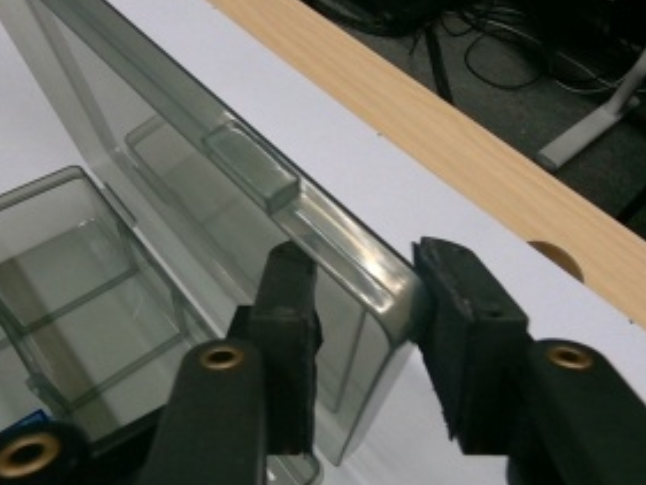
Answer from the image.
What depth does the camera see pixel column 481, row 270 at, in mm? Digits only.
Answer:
89
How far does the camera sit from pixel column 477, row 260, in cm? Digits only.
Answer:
9.3
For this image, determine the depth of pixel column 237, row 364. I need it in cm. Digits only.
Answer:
6.7
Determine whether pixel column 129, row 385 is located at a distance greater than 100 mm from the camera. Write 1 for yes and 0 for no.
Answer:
1
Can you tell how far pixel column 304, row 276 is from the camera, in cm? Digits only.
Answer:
8.7
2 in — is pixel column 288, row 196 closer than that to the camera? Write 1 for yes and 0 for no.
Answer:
0
